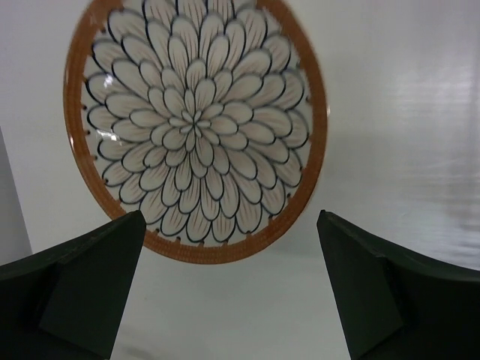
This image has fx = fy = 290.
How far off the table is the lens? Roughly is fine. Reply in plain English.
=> The camera is at 21 cm.
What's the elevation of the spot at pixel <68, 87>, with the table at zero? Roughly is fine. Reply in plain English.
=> Its height is 4 cm.
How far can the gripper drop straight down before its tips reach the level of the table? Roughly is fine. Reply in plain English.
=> I'd estimate 8 cm.
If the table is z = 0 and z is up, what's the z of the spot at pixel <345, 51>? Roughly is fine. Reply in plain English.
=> It's 0 cm up.
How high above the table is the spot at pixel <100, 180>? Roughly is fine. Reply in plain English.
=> It's 3 cm up.
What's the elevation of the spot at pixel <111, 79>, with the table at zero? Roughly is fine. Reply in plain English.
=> Its height is 2 cm.
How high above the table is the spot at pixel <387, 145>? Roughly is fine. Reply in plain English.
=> It's 0 cm up.
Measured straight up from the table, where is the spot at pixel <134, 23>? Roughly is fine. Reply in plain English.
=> It's 2 cm up.
